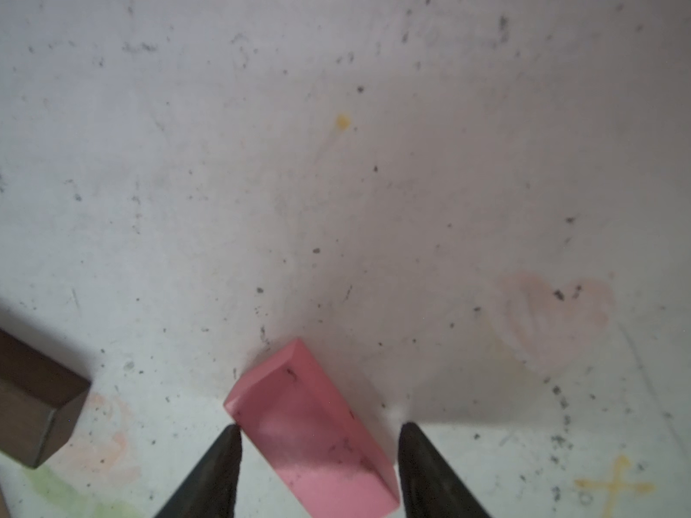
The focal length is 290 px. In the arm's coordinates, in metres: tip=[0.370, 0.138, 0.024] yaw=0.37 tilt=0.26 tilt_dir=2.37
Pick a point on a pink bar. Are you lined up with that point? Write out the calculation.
Pink bar: at (287, 405)
Going straight down, the gripper lands at: (317, 441)
Offset right in the image ≈ -0.009 m
Offset up in the image ≈ 0.013 m
Image right, in the arm's axes = (cos(yaw), sin(yaw)) = (cos(0.37), sin(0.37)) = (0.932, 0.362)
Image up, in the arm's axes = (-sin(yaw), cos(yaw)) = (-0.362, 0.932)
Move = offset right × image right + offset up × image up = -0.009 × (0.932, 0.362) + 0.013 × (-0.362, 0.932) = (-0.013, 0.009) m
Target = tip + move = (0.370, 0.138) + (-0.013, 0.009) = (0.357, 0.147) m
Distance to move = √((-0.013)² + 0.009²) = 0.016 m
Lined up (within 0.02 m)? 0.016 < 0.02, so yes
